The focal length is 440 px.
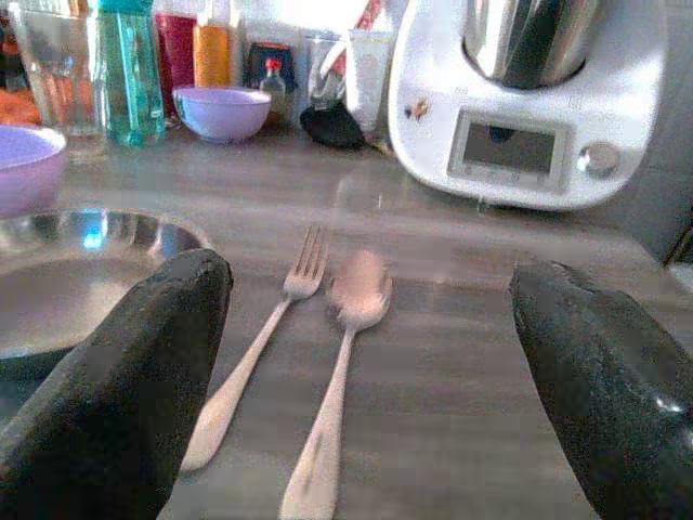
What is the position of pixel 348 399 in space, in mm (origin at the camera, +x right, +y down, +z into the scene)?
(1, 68, 207)

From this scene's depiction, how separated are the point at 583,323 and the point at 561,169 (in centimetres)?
43.5

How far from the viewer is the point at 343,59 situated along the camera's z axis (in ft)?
2.178

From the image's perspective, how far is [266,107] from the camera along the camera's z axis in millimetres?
627

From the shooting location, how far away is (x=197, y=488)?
0.528ft

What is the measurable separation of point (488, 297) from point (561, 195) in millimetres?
205

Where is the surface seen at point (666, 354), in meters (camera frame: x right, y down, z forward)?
(0.046, 0.014, 0.062)

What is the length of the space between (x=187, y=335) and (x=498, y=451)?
0.529ft

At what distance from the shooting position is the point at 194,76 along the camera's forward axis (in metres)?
0.686

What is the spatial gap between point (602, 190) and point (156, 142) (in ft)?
1.747

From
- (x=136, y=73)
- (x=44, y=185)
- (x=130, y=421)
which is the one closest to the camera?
(x=130, y=421)

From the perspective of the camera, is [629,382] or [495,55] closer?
[629,382]

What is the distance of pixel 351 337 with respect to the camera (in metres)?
0.249

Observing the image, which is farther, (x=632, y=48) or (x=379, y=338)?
(x=632, y=48)

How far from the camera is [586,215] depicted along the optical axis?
0.492m

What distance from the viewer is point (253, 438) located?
0.598 feet

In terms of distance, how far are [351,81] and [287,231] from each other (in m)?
0.378

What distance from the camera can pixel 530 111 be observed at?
1.557 feet

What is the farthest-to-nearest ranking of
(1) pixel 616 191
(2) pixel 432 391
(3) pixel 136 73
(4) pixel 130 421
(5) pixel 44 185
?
(3) pixel 136 73, (1) pixel 616 191, (5) pixel 44 185, (2) pixel 432 391, (4) pixel 130 421

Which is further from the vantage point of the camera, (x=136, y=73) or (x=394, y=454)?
(x=136, y=73)

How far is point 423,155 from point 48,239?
35.6 centimetres

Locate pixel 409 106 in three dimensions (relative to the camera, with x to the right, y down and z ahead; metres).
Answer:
(0.073, -0.169, 0.498)

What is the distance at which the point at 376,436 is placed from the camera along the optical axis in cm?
18.9
